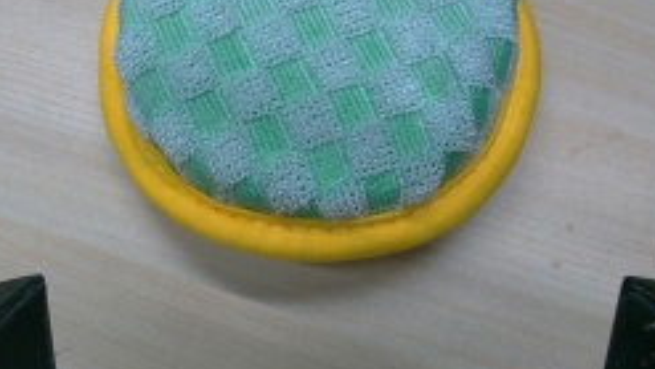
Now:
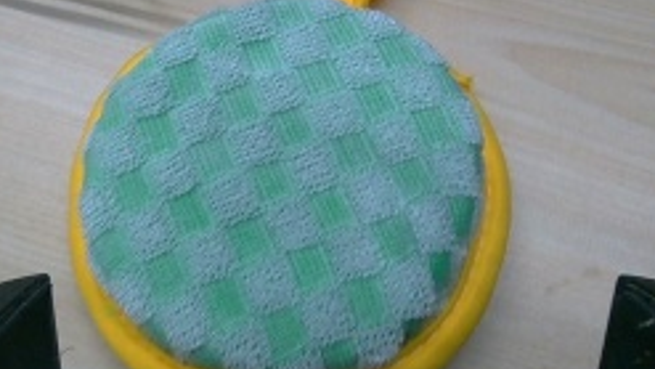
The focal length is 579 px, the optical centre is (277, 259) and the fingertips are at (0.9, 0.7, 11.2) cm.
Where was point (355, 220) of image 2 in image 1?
[396, 61]
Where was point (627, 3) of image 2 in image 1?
out of view
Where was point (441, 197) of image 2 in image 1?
[481, 38]
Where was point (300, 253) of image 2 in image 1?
[342, 92]
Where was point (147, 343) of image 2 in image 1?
[185, 188]
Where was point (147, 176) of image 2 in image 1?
[186, 19]
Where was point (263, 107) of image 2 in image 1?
out of view
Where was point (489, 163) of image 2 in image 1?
[522, 19]
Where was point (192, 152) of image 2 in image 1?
out of view
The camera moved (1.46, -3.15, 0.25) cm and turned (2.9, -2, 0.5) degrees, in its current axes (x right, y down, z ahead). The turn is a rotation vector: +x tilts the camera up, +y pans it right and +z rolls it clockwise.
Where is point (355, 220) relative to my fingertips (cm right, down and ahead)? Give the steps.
Match in image 1: (396, 61)
Lens distortion: small
Without the rotation = (396, 61) rotated by (-2.9, 2, -0.5) degrees = (414, 91)
Parallax in y = 91 − 220 = -129 px
Pixels from centre = 91 − 259 = -168 px
Depth = (focal length × move down − pixels from centre × move ahead) ÷ parallax = (579 × (-3.15) − (-168) × 0.25) ÷ (-129) = (-1823.85 − (-42)) ÷ (-129) = -1781.85 ÷ (-129) = 13.8 cm
Right of the camera = (x − centre x) × depth ÷ focal length = (355 − 277) × 13.8 ÷ 579 = 1.9 cm
Down from the camera = (y − centre y) × depth ÷ focal length = (220 − 259) × 13.8 ÷ 579 = -0.9 cm
From the fingertips = (right, down, depth) − fingertips = (1.9, -0.9, 13.8) − (0.9, 0.7, 11.2) = (1.0, -1.6, 2.6) cm
Between the fingers? no
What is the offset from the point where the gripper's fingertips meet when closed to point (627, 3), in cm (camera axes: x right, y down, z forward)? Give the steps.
Match in image 1: out of view, so can't triangulate
Depth ≈ 18.6 cm
Right of the camera ≈ 11.4 cm
Down from the camera ≈ -8.3 cm
From the fingertips = (right, down, depth) − fingertips = (11.4, -8.3, 18.6) − (0.9, 0.7, 11.2) = (10.5, -9.0, 7.4) cm
Between the fingers? no
